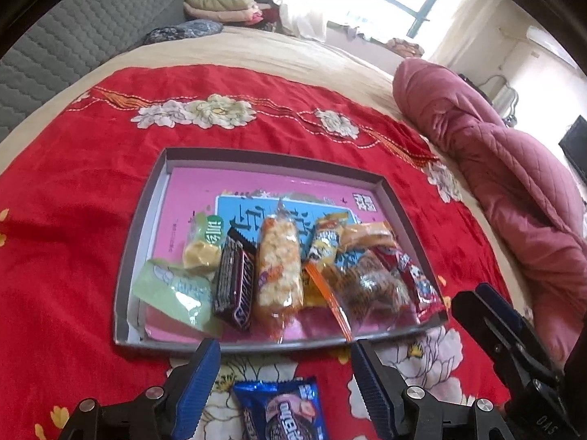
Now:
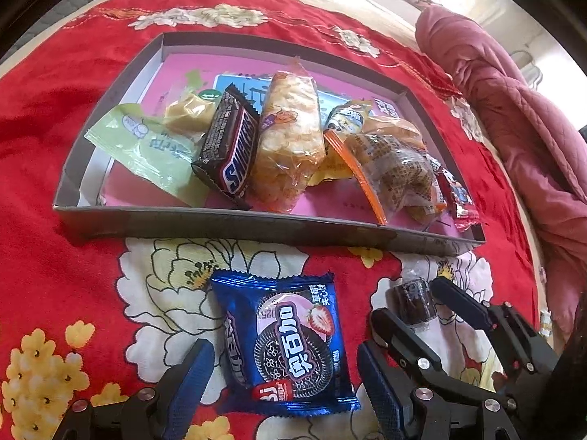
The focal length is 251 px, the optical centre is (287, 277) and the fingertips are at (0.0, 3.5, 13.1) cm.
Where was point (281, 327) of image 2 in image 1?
[281, 416]
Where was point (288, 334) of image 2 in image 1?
[286, 420]
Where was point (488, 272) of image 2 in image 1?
[457, 340]
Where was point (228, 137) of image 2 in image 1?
[235, 283]
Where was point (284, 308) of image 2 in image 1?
[283, 404]
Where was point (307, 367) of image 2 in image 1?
[300, 438]
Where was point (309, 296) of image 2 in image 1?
[298, 395]
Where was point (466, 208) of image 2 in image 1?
[429, 298]
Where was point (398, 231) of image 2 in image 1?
[363, 340]
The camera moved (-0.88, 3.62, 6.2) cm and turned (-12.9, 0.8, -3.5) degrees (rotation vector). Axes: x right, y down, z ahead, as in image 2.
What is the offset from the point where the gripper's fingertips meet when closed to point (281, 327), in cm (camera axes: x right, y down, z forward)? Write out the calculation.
Match in image 1: (281, 416)
Lens distortion: too large to triangulate
Estimated depth: about 11.1 cm
Right of the camera = (x - centre x) * depth / focal length = (281 - 287) * 11.1 / 251 = -0.3 cm
Down from the camera = (y - centre y) * depth / focal length = (327 - 277) * 11.1 / 251 = 2.2 cm
Offset = (right, down, depth) - fingertips = (-0.3, 2.2, 11.1) - (0.0, 3.5, 13.1) = (-0.3, -1.3, -2.0) cm
Would the fingertips close on that exact spot? maybe
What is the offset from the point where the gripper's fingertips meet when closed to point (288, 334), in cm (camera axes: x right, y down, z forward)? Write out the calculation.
Match in image 1: (286, 420)
Lens distortion: too large to triangulate
Estimated depth: about 11.2 cm
Right of the camera = (x - centre x) * depth / focal length = (288 - 287) * 11.2 / 251 = 0.0 cm
Down from the camera = (y - centre y) * depth / focal length = (334 - 277) * 11.2 / 251 = 2.5 cm
Offset = (right, down, depth) - fingertips = (0.0, 2.5, 11.2) - (0.0, 3.5, 13.1) = (0.0, -1.0, -1.9) cm
Would the fingertips close on that exact spot? maybe
